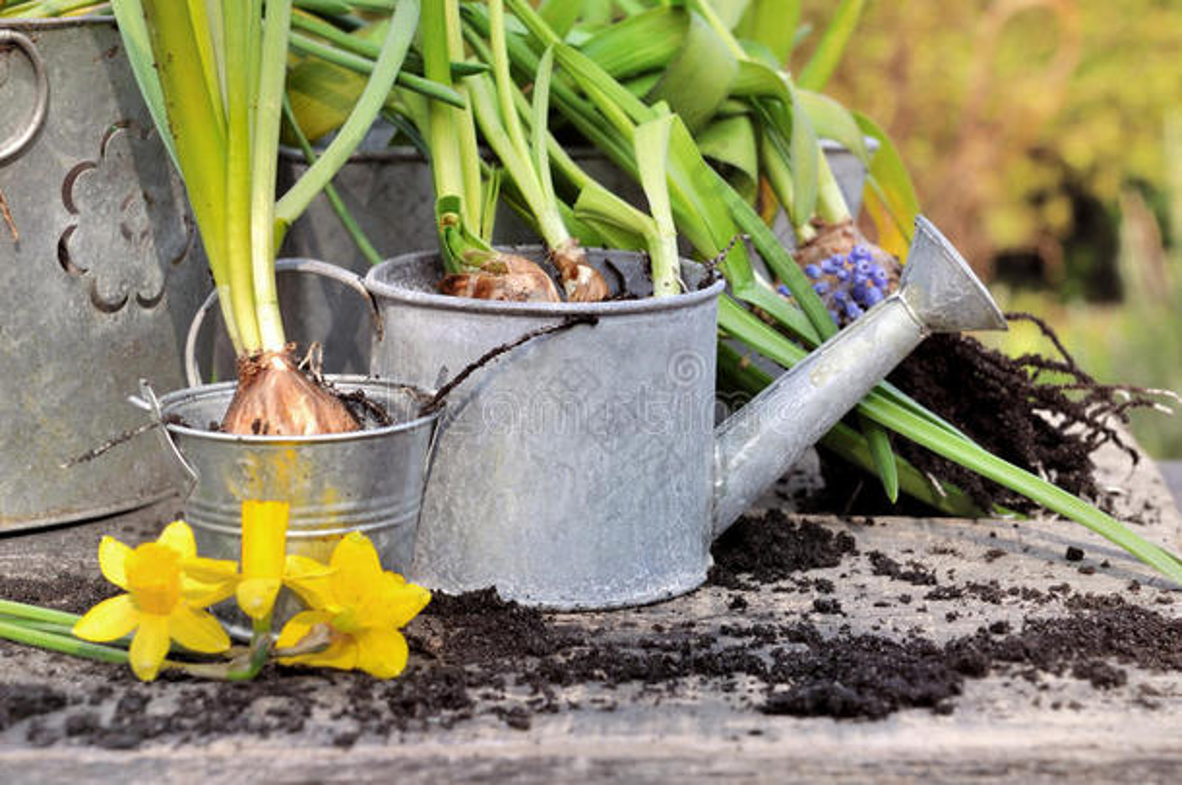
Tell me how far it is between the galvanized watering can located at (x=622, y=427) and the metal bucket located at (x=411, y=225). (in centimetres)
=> 20.8 centimetres or so.
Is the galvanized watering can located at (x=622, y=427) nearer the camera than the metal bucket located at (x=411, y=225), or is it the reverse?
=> I'd say the galvanized watering can.
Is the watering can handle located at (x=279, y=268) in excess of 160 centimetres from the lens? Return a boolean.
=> false
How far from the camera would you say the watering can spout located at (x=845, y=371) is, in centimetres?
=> 83.3 centimetres, roughly.
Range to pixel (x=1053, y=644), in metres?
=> Roughly 0.759 metres.
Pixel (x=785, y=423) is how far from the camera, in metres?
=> Somewhere near 0.835 metres.
